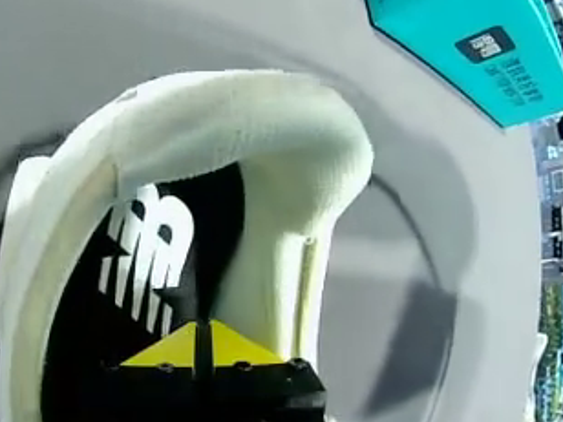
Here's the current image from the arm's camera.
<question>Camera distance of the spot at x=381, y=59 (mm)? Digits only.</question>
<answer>310</answer>
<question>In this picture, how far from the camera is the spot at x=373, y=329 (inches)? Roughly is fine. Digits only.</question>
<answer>10</answer>
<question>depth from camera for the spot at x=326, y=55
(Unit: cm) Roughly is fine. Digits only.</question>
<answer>26</answer>
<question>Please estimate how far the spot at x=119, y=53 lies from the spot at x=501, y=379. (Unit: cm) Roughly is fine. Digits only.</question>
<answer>61</answer>
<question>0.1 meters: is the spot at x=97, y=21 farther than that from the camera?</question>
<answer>yes</answer>
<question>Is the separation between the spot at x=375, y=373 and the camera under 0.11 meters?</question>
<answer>no</answer>
